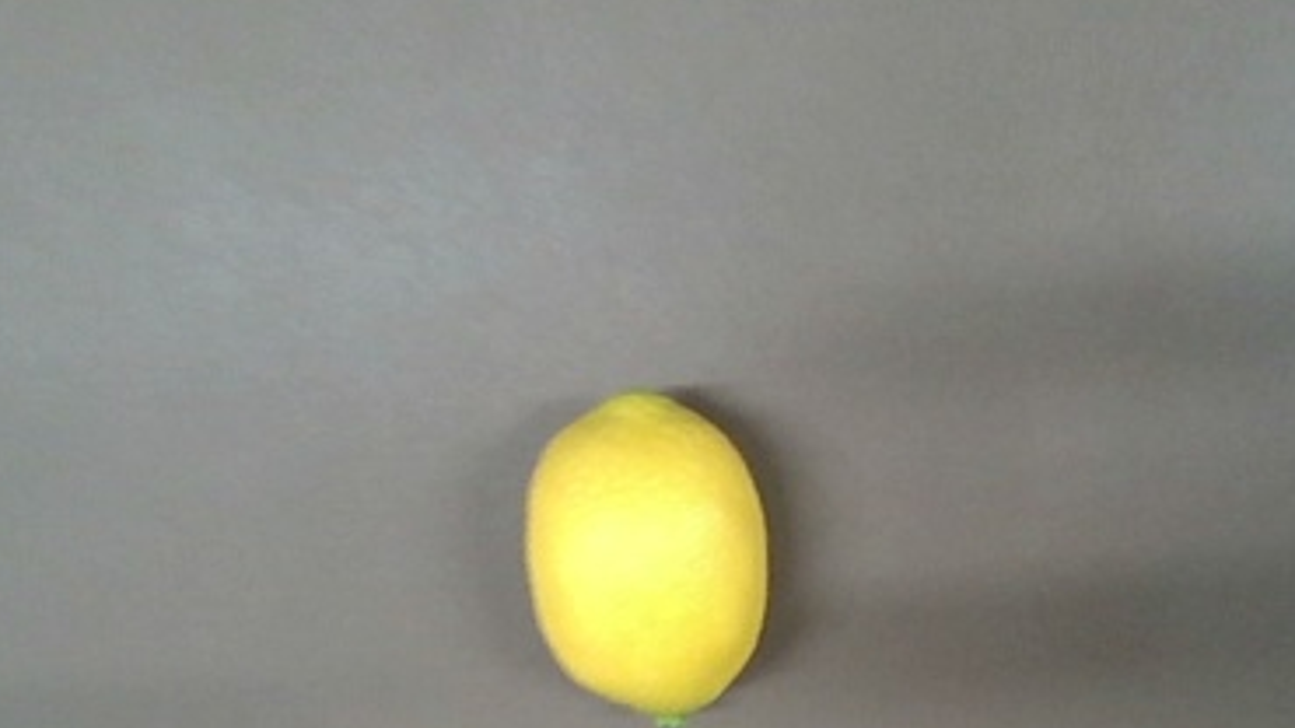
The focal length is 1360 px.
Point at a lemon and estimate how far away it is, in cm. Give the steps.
Location: (642, 516)
Opposite edges: (645, 393), (645, 712)
Apparent size = 712 - 393 = 319 px
Physical size ≈ 8.6 cm
Depth = focal length × physical size / apparent size = 1360 × 8.6 / 319 = 36.7 cm
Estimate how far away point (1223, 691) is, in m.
0.40
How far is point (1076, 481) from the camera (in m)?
0.39
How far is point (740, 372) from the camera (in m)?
0.40
